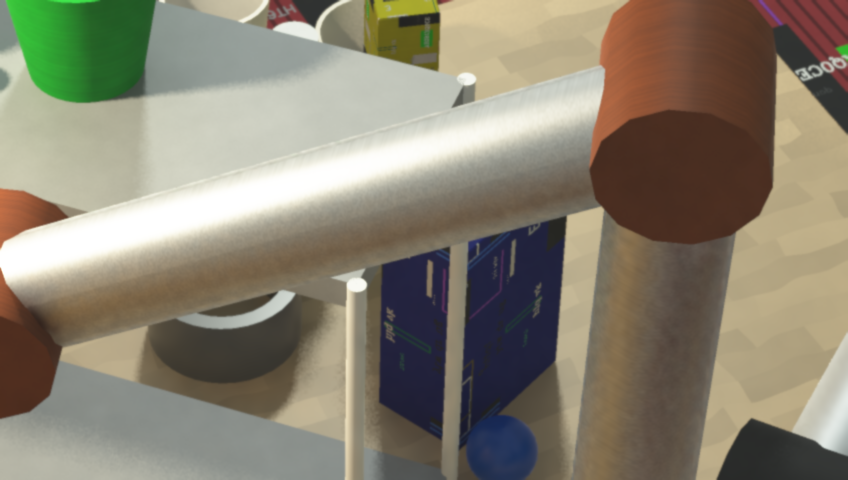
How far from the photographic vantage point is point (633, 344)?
1229mm

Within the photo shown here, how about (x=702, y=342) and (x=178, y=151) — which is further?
(x=178, y=151)

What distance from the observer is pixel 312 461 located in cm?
181.3

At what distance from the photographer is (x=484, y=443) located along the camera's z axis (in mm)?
1800

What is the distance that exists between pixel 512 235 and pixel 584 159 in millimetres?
597

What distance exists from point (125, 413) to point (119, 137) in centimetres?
32.1

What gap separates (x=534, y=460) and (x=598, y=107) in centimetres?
66.8

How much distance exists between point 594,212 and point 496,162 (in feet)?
2.678

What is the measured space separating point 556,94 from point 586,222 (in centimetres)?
81.3

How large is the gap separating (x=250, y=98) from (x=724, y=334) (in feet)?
1.501

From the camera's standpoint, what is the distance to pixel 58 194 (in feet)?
5.010

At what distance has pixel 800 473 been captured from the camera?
1095 mm

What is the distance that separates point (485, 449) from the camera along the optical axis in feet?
5.901

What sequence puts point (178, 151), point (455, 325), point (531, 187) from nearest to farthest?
point (531, 187) → point (178, 151) → point (455, 325)

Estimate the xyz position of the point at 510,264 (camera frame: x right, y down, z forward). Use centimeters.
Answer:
(5.0, 1.4, 178.1)

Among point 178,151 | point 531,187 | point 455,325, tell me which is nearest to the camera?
point 531,187

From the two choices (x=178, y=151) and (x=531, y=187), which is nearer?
(x=531, y=187)

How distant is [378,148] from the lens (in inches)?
47.93

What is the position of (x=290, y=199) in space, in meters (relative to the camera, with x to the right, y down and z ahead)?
(-0.054, -0.016, 1.232)

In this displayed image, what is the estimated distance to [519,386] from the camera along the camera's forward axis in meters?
1.873

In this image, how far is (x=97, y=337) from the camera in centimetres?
131.0

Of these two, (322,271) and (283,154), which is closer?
(322,271)

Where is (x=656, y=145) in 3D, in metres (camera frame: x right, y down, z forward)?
(0.086, -0.035, 1.138)
